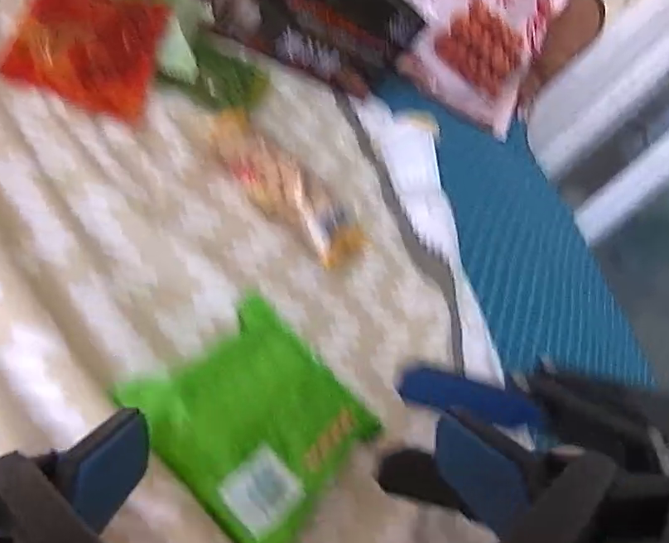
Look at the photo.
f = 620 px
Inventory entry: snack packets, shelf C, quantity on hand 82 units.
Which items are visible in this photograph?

The photograph shows a bright green packet, a yellow-ended packet, a red-orange packet, several other packets, patterned beige fabric, a teal ribbed surface and parts of a gripper.

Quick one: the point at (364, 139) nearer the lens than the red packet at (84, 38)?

nope

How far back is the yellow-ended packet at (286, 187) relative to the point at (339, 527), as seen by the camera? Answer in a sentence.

The yellow-ended packet at (286, 187) sits 7.9 centimeters further back.

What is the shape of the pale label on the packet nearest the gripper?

The pale label is roughly square.

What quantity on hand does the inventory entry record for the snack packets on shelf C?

The inventory entry records a quantity on hand of 82 units.

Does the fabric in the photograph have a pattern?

Yes, it does.

